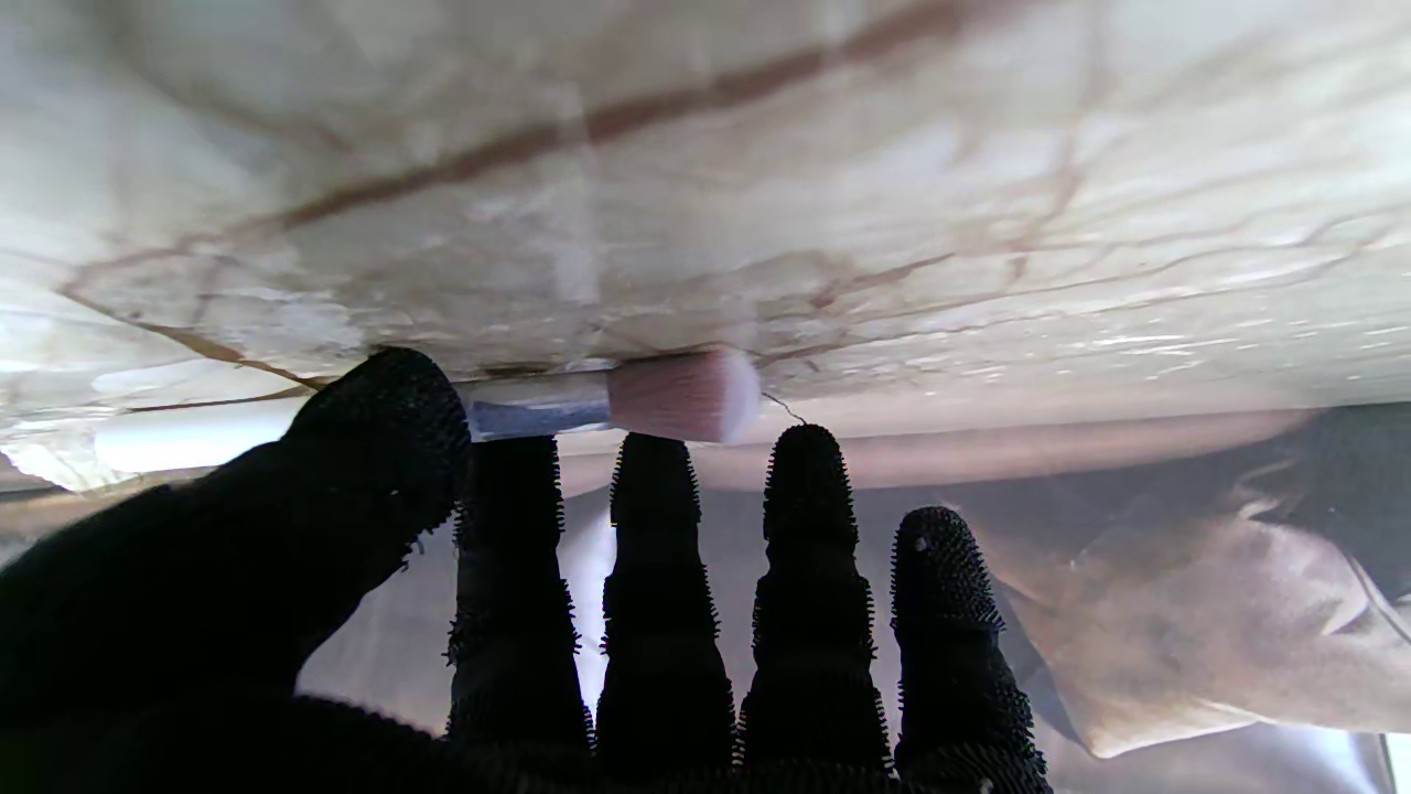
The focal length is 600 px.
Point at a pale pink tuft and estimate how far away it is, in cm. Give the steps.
Location: (684, 398)
Opposite edges: (611, 406), (760, 391)
Size in pixels = √((760 - 611)² + (406 - 391)²) = 150 px
Real size ≈ 2.7 cm
Distance = focal length × real size / size in pixels = 600 × 2.7 / 150 = 10.8 cm
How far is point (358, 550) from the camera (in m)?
0.065
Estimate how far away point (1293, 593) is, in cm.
32.4
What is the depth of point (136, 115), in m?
0.032
